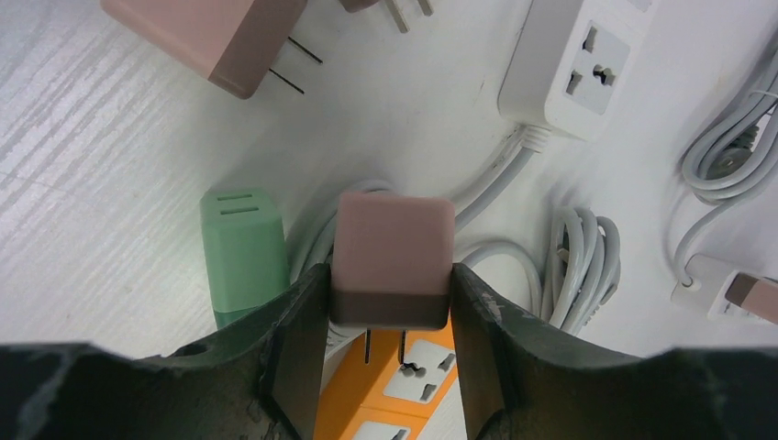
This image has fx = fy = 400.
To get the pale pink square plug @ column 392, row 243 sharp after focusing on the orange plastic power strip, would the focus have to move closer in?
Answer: yes
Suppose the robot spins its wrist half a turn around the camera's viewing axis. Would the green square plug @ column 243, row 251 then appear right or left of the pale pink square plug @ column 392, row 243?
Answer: right
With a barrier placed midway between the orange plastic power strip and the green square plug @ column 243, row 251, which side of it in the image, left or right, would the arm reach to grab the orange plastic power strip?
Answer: right
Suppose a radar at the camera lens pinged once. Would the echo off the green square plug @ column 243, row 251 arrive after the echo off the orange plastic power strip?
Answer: no
